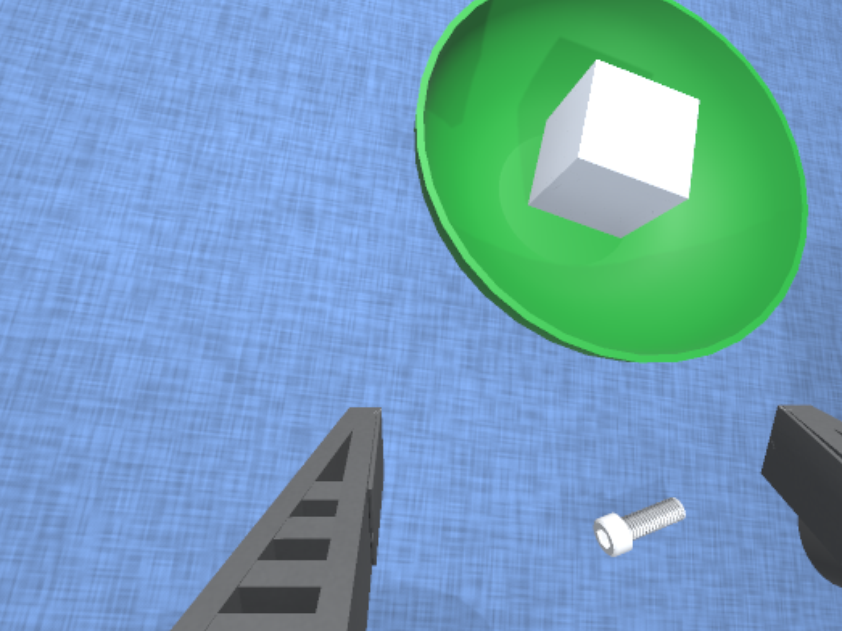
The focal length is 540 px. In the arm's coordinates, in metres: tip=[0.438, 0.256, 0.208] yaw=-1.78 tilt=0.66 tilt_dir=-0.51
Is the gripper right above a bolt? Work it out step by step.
Bolt: pixel (635, 525)
Going straight down, the gripper lands at: (407, 434)
Error right in the image: about 0.097 m
Error up in the image: about -0.038 m
Image right, in the arm's axes = (cos(yaw), sin(yaw)) = (cos(-1.78), sin(-1.78)) = (-0.208, -0.978)
Image up, in the arm's axes = (-sin(yaw), cos(yaw)) = (0.978, -0.208)
Move = error right * image right + error up * image up = 0.097 * (-0.208, -0.978) + (-0.038) * (0.978, -0.208) = (-0.057, -0.087) m
Goal = tip + move = (0.438, 0.256) + (-0.057, -0.087) = (0.381, 0.169) m
Length of the move = sqrt((-0.057)^2 + (-0.087)^2) = 0.104 m
Lined up (within 0.02 m)? 0.104 >= 0.02, so no
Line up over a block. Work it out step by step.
Block: pixel (615, 152)
Going straight down, the gripper lands at: (407, 434)
Error right in the image: about 0.077 m
Error up in the image: about 0.113 m
Image right, in the arm's axes = (cos(yaw), sin(yaw)) = (cos(-1.78), sin(-1.78)) = (-0.208, -0.978)
Image up, in the arm's axes = (-sin(yaw), cos(yaw)) = (0.978, -0.208)
Move = error right * image right + error up * image up = 0.077 * (-0.208, -0.978) + 0.113 * (0.978, -0.208) = (0.094, -0.099) m
Goal = tip + move = (0.438, 0.256) + (0.094, -0.099) = (0.532, 0.157) m
Length of the move = sqrt(0.094^2 + (-0.099)^2) = 0.137 m
Already lined up (within 0.02 m)? 0.137 >= 0.02, so no
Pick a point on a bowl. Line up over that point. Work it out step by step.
Bowl: pixel (577, 268)
Going straight down, the gripper lands at: (407, 434)
Error right in the image: about 0.086 m
Error up in the image: about 0.078 m
Image right, in the arm's axes = (cos(yaw), sin(yaw)) = (cos(-1.78), sin(-1.78)) = (-0.208, -0.978)
Image up, in the arm's axes = (-sin(yaw), cos(yaw)) = (0.978, -0.208)
Move = error right * image right + error up * image up = 0.086 * (-0.208, -0.978) + 0.078 * (0.978, -0.208) = (0.058, -0.100) m
Goal = tip + move = (0.438, 0.256) + (0.058, -0.100) = (0.496, 0.156) m
Length of the move = sqrt(0.058^2 + (-0.100)^2) = 0.116 m
Already lined up (within 0.02 m)? 0.116 >= 0.02, so no
